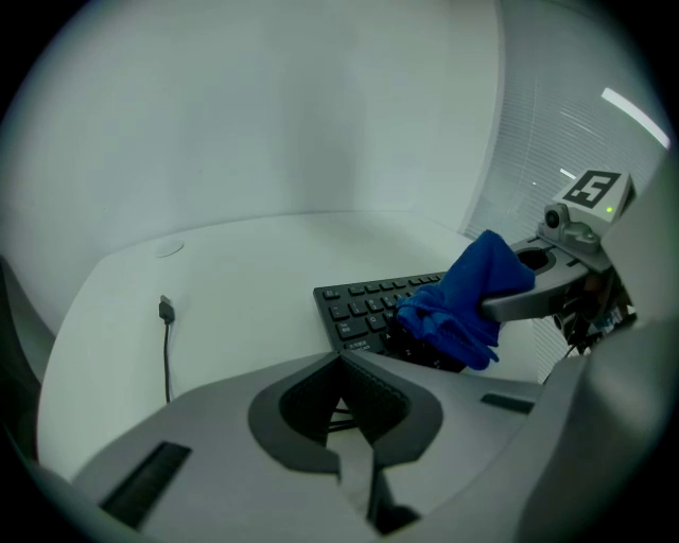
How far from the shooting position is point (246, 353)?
122mm

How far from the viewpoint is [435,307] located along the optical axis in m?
0.118

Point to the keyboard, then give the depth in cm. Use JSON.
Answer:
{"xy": [367, 305], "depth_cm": 16.1}

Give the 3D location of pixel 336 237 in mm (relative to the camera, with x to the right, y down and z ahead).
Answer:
(-7, -75, 344)

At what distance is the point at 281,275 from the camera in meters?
0.215

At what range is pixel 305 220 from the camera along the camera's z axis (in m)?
0.397

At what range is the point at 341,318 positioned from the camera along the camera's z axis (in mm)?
144

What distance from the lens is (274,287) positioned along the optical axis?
0.635 ft

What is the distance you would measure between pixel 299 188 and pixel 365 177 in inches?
9.51

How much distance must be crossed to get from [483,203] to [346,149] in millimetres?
655

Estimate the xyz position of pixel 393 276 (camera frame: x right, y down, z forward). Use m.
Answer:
(0.088, 0.008, 0.258)

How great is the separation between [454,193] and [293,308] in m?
0.863

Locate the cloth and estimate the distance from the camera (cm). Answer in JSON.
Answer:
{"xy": [467, 303], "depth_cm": 10.5}

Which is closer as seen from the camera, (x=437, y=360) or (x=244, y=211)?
(x=437, y=360)

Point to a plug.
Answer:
(167, 310)

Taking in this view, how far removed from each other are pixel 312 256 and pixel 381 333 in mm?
174

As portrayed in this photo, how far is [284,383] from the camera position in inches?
2.43

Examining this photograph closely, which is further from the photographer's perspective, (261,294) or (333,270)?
(333,270)

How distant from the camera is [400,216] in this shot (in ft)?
2.033

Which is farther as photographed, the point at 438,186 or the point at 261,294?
the point at 438,186
